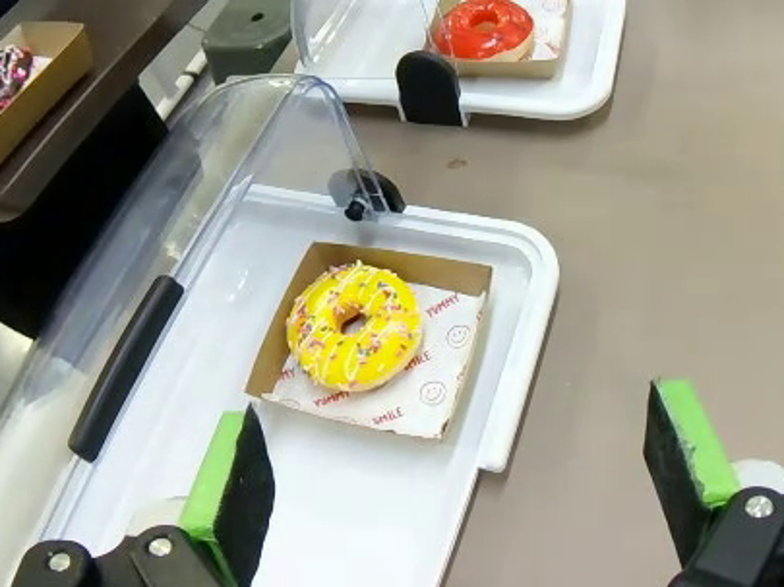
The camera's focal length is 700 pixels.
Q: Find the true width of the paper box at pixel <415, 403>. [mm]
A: 143
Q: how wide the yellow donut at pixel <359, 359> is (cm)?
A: 9.0
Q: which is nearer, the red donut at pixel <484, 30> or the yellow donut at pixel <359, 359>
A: yellow donut
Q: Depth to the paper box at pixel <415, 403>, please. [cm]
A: 45.1
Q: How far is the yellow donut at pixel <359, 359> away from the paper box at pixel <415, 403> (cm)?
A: 4.8
